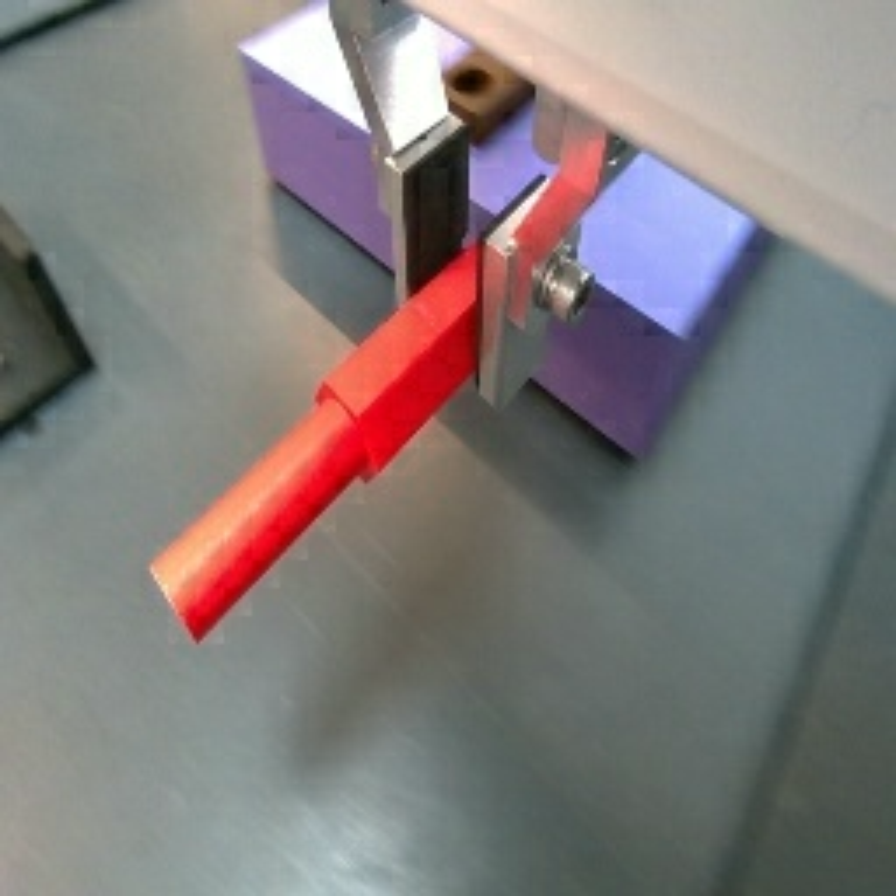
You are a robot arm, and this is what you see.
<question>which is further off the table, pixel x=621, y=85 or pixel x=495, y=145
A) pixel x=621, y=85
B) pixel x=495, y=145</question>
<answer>A</answer>
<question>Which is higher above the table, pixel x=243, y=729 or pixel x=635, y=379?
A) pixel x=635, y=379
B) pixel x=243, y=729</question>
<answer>A</answer>
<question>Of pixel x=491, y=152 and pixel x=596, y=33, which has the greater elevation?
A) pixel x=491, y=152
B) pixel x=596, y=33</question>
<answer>B</answer>
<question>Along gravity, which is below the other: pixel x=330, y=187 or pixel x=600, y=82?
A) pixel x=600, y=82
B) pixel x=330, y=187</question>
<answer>B</answer>
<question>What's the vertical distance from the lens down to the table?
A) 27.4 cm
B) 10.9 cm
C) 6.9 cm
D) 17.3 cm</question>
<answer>D</answer>
